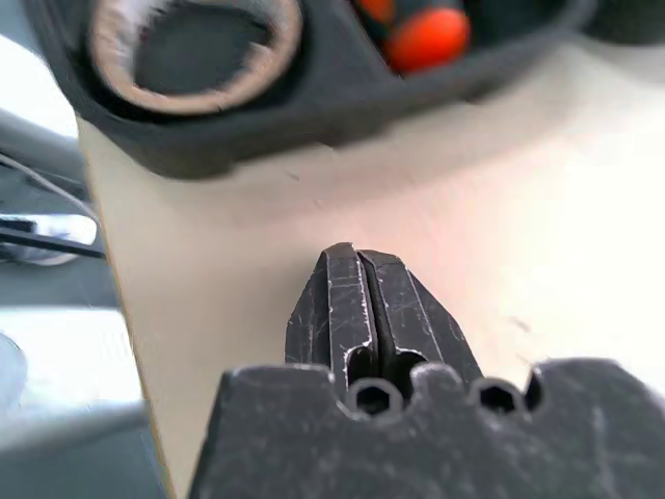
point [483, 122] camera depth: 0.124 m
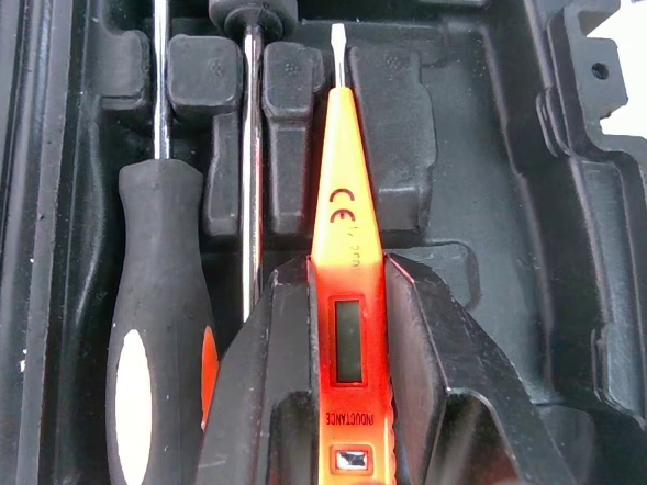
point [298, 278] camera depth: 0.088 m
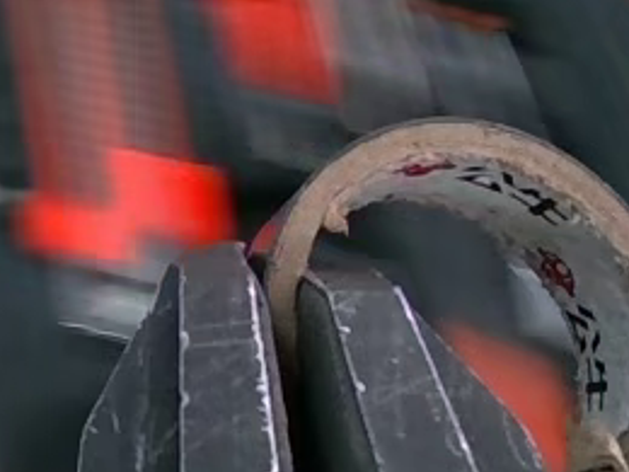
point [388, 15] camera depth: 0.225 m
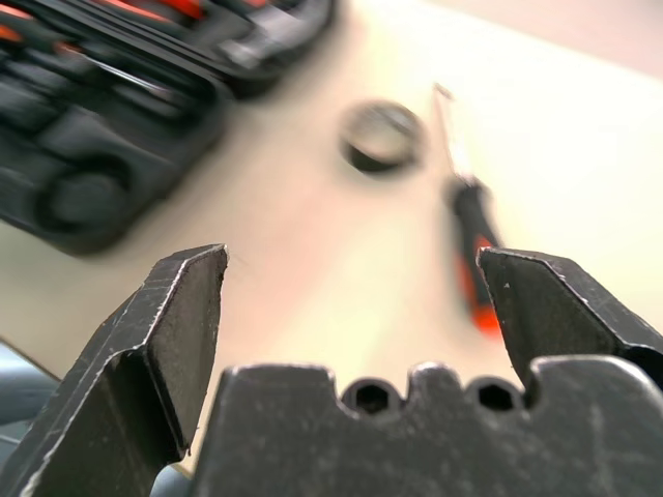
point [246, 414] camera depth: 0.048 m
